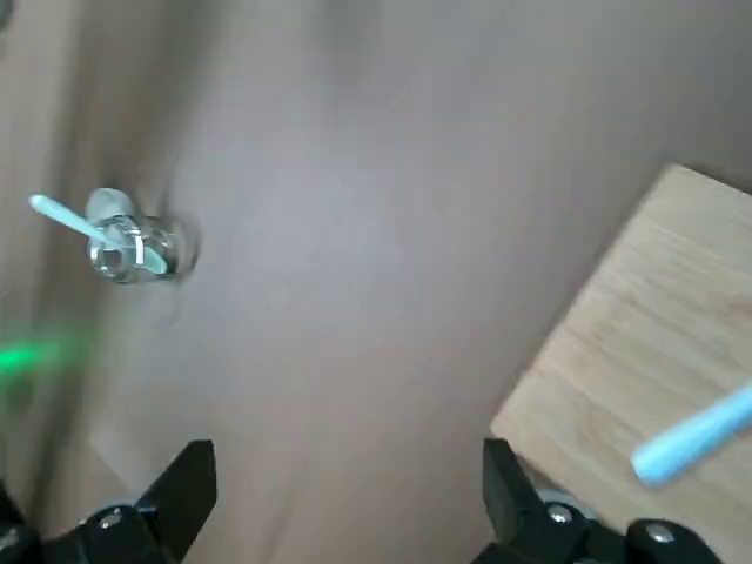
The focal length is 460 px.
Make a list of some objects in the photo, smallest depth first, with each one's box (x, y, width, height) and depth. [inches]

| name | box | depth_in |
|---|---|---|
| wooden cutting board | [492, 166, 260, 398] | 12.1 |
| light blue handle | [631, 387, 121, 98] | 12.2 |
| clear glass jar | [88, 215, 108, 69] | 21.5 |

